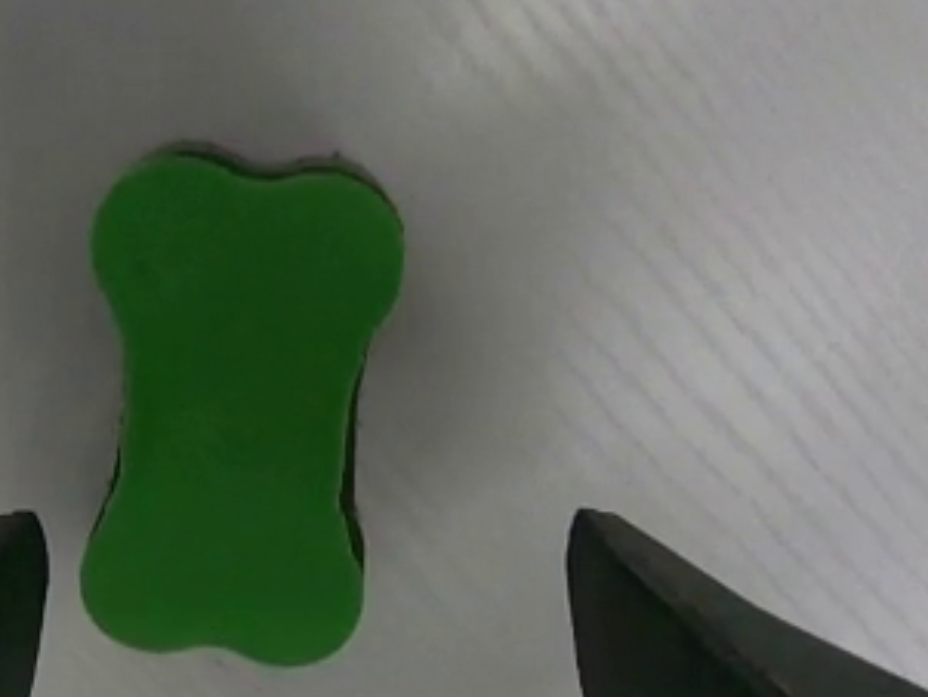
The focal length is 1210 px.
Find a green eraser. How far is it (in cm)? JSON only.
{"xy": [235, 408], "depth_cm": 16.4}
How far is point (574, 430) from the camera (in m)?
0.183
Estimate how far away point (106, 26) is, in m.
0.166
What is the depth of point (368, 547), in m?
0.191
